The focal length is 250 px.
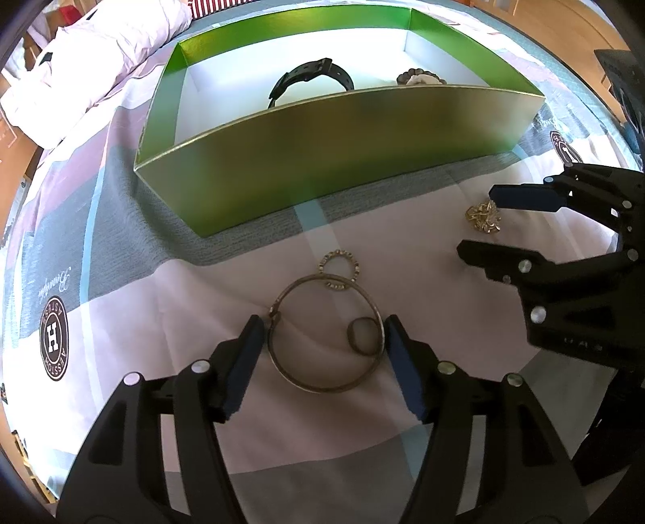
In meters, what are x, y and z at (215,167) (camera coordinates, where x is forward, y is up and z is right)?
(0.097, 0.039, -0.047)

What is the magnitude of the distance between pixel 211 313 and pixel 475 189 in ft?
0.63

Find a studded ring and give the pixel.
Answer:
[342,269]

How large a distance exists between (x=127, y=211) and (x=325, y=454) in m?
0.21

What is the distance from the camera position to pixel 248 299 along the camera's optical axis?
128 mm

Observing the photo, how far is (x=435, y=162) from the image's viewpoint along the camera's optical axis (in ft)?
0.50

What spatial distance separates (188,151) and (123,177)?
0.15 metres

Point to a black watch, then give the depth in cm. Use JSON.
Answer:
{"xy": [310, 78], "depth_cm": 11.5}

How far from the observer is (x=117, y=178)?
16.0cm

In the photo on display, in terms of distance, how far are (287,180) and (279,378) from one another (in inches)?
3.99

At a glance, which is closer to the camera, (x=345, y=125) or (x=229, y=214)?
(x=345, y=125)

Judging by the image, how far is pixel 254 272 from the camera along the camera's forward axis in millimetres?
134

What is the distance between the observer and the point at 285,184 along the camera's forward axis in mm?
126

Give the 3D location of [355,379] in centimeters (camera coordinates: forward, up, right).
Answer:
(11.1, -6.1, 1.6)

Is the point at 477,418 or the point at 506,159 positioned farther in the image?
the point at 506,159

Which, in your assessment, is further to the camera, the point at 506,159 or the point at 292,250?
the point at 506,159

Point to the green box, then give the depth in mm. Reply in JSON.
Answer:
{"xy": [323, 161], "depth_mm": 119}

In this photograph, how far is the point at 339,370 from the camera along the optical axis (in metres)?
0.11

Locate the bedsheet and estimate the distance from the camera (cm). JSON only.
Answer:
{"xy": [201, 306], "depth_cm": 12.6}

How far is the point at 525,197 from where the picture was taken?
117 mm

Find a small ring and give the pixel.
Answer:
(363, 340)

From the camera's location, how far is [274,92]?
125mm

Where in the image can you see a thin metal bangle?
(325, 332)
